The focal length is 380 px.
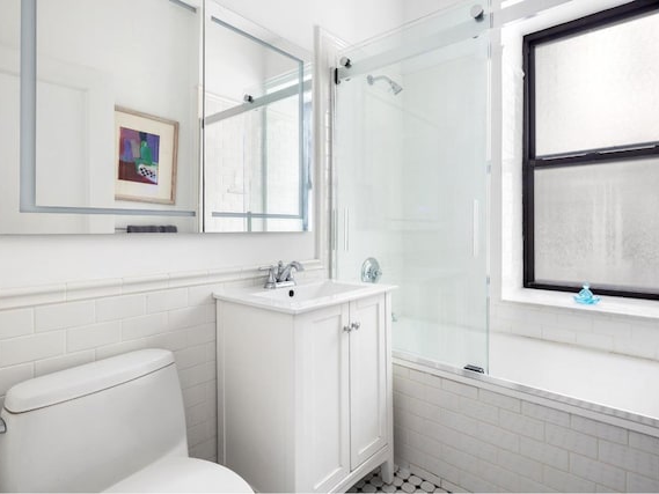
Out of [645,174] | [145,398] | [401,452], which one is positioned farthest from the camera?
[645,174]

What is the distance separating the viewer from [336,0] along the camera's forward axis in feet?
7.34

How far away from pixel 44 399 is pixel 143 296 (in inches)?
17.7

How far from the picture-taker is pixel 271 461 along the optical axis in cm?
138

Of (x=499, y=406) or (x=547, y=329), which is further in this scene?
(x=547, y=329)

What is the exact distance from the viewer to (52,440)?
999 mm

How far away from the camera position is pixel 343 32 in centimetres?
229

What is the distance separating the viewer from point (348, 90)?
221 cm

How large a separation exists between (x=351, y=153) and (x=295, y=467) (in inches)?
63.8

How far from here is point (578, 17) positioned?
2.46 meters

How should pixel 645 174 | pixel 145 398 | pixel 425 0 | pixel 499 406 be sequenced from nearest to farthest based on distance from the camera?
pixel 145 398
pixel 499 406
pixel 645 174
pixel 425 0

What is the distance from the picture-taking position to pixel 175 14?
1.46 m

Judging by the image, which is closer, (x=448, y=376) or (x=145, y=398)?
(x=145, y=398)

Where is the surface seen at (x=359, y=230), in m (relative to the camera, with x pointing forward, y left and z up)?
(2.23, -0.18, 0.09)

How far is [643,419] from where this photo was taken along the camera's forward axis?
129 centimetres

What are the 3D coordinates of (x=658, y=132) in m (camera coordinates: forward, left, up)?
(2.23, -1.91, 0.67)

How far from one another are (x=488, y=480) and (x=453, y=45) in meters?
1.98

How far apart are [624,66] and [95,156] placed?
2.91m

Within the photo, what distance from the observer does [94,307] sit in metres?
1.25

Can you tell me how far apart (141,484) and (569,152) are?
9.48ft

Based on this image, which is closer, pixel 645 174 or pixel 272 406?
pixel 272 406

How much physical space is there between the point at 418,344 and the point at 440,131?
1.09m

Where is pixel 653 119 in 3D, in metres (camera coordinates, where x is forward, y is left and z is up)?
(2.25, -1.90, 0.74)
